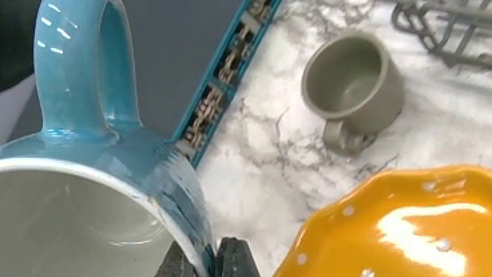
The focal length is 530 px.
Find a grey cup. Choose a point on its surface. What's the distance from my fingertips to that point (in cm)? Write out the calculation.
Where the fingertips would meet: pixel (217, 254), depth ≈ 14.9 cm
Grey cup: pixel (350, 78), depth ≈ 41.0 cm
Ahead = object depth - fingertip depth = 41.0 - 14.9 = 26.1 cm
Right of the fingertips ≈ 9.4 cm
Down from the fingertips ≈ -10.4 cm
Total distance = √(ahead² + right² + down²) = √(26.1² + 9.4² + (-10.4)²) = 29.6 cm
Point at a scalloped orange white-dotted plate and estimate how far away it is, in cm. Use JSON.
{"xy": [455, 254], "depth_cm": 28.8}
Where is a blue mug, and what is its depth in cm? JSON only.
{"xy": [39, 238], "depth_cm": 17.0}
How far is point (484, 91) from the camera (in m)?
0.359
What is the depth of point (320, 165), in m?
0.421
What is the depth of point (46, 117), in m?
0.126
